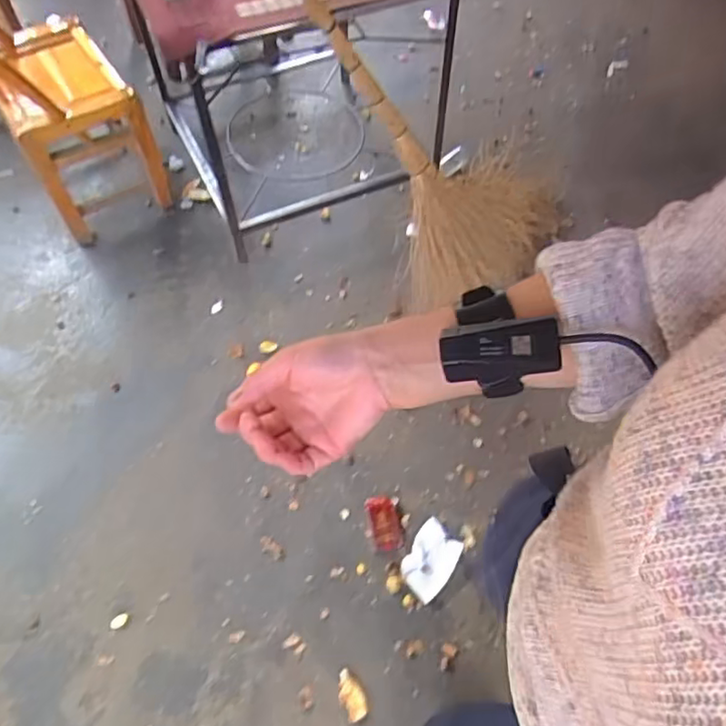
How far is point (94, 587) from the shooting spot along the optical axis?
1.260m

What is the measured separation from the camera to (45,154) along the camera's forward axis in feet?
5.008

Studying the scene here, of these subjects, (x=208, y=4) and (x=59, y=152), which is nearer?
(x=208, y=4)

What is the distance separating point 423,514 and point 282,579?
32.2 cm

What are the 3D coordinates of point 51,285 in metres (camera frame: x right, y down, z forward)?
(-0.806, -0.200, 1.671)

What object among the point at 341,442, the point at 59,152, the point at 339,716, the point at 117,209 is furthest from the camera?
the point at 117,209

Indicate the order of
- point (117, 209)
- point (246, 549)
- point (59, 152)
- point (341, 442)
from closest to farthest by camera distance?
point (341, 442), point (246, 549), point (59, 152), point (117, 209)

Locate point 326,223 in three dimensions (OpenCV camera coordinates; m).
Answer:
(-0.097, -0.382, 1.720)

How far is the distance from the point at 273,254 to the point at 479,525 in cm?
89.0

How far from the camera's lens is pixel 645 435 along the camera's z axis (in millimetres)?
245

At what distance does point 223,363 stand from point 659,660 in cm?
137.5

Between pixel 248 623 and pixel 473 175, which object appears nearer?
pixel 248 623

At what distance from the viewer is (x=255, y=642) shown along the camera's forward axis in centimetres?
120.3

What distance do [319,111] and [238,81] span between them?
0.873 feet

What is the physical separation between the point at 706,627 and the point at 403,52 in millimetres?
2265

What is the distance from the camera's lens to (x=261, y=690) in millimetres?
1160

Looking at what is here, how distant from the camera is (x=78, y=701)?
1157mm

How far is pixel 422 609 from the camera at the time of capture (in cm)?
122.2

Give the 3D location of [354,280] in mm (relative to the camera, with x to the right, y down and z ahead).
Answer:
(-20, -214, 1628)

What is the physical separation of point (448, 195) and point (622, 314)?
122.1 cm

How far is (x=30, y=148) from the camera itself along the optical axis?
1.505 m

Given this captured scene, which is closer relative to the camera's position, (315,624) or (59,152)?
(315,624)

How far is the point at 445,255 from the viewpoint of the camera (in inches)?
60.86
